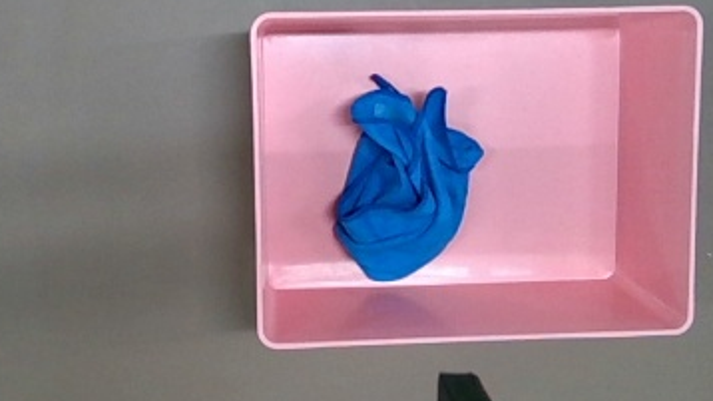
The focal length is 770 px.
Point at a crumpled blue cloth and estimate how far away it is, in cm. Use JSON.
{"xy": [407, 186], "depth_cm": 60.2}
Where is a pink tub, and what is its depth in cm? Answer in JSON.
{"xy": [478, 312], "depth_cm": 61.1}
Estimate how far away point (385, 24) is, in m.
0.626
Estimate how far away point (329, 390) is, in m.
0.663
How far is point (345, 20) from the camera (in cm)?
57.9
